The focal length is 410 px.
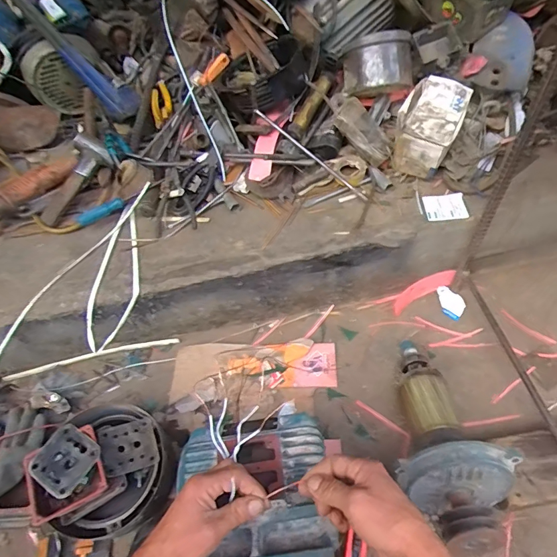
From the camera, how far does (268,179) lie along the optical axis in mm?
825

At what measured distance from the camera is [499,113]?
2.776 feet

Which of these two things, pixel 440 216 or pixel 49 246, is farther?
pixel 49 246

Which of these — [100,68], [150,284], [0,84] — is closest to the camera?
[150,284]

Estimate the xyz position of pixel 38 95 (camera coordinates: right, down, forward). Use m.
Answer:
(-0.611, -0.466, 1.089)

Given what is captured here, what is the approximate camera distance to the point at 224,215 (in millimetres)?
829

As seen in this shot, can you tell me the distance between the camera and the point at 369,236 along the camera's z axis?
0.762 meters

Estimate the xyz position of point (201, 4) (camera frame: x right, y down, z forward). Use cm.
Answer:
(-16.8, -60.4, 93.9)

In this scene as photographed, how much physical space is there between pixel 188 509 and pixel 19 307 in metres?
0.551

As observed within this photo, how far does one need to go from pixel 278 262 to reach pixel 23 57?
33.82 inches

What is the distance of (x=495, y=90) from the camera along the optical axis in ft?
2.697

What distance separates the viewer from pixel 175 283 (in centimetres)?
76.3

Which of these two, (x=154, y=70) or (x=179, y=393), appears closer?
(x=179, y=393)

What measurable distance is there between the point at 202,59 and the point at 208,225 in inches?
15.81

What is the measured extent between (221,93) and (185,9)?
11.72 inches

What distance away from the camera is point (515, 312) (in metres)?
0.849

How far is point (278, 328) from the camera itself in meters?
0.881

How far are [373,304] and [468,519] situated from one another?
0.451 meters

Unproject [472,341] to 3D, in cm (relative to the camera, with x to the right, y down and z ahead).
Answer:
(38.9, 12.5, 80.8)

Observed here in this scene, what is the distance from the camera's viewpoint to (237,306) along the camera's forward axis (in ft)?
2.762

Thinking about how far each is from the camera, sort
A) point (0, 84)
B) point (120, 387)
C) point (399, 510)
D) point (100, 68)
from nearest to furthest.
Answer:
point (399, 510)
point (120, 387)
point (100, 68)
point (0, 84)

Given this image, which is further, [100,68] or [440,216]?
[100,68]

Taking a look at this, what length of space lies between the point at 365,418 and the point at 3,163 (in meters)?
1.050
